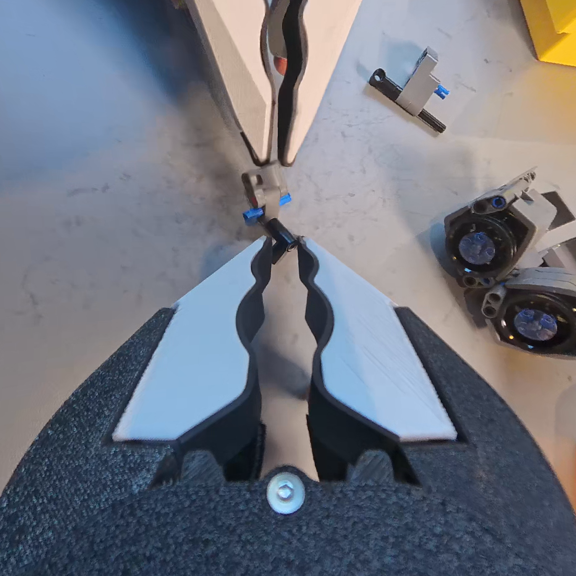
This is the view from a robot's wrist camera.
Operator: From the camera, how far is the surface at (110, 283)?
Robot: Approximately 140 millimetres
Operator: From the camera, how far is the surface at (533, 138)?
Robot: Approximately 225 millimetres
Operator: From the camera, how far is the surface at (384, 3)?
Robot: Approximately 212 millimetres
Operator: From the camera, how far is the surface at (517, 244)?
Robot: Approximately 150 millimetres
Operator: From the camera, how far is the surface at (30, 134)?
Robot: Approximately 142 millimetres
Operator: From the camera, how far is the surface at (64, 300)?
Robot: Approximately 134 millimetres
